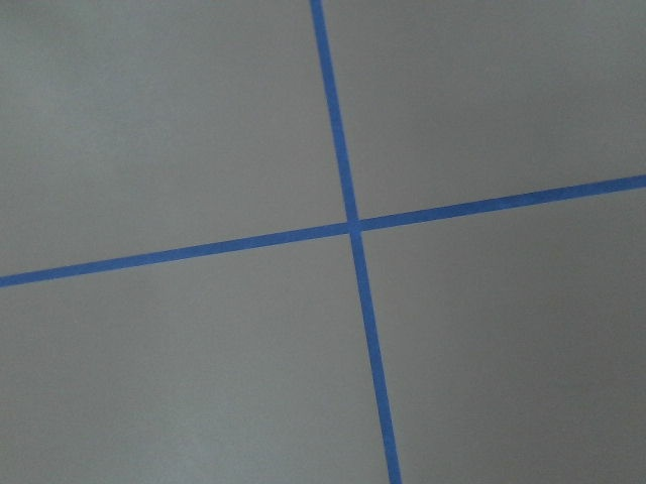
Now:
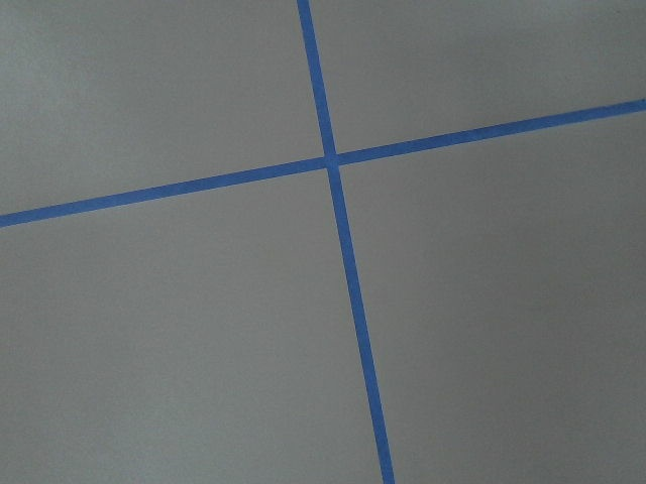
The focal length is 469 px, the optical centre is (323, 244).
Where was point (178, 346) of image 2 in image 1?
[201, 402]
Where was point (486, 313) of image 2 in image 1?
[512, 389]
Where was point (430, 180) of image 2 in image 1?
[456, 249]
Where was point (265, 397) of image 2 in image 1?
[283, 459]
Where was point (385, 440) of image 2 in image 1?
out of view
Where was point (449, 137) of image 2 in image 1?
[478, 204]
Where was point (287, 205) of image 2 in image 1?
[308, 269]
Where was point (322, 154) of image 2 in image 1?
[345, 220]
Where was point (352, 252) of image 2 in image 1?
[373, 319]
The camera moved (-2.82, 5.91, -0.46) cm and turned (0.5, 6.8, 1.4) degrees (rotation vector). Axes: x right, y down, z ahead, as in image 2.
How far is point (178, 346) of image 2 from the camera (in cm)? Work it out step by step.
In image 1: (201, 402)
Lens distortion: small
Corrected for the turn = (201, 402) rotated by (-0.5, -6.8, -1.4) degrees = (143, 417)
Shift in y = 417 - 346 = 71 px
Pixels from centre = 417 - 244 = 173 px
Depth = (focal length · move down - pixels from centre · move ahead) / shift = (469 · 5.91 - 173 · (-0.46)) / 71 = (2771.79 - (-79.58)) / 71 = 2851.37 / 71 = 40.2 cm
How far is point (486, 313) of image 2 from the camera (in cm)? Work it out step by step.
In image 1: (512, 389)
Lens distortion: small
Corrected for the turn = (512, 389) rotated by (-0.5, -6.8, -1.4) degrees = (454, 384)
Shift in y = 384 - 313 = 71 px
Pixels from centre = 384 - 244 = 140 px
Depth = (focal length · move down - pixels from centre · move ahead) / shift = (469 · 5.91 - 140 · (-0.46)) / 71 = (2771.79 - (-64.4)) / 71 = 2836.19 / 71 = 39.9 cm
